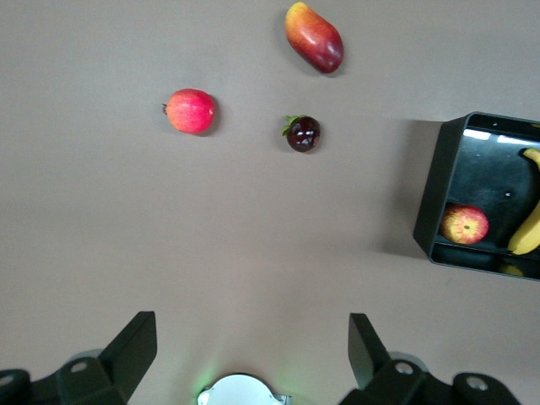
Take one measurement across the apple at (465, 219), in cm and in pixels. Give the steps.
True size ~ 6.6 cm
Opposite edges: (462, 244), (467, 206)
Size in the image = sqrt((467 - 462)**2 + (244 - 206)**2) = 38 px
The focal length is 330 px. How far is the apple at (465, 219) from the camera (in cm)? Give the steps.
Depth = focal length * true size / size in the image = 330 * 6.6 / 38 = 57.3 cm
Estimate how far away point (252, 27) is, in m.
0.563
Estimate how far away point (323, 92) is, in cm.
57.9
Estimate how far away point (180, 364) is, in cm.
71.4
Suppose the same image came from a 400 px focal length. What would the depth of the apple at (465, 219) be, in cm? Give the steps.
Depth = focal length * true size / size in the image = 400 * 6.6 / 38 = 69.5 cm
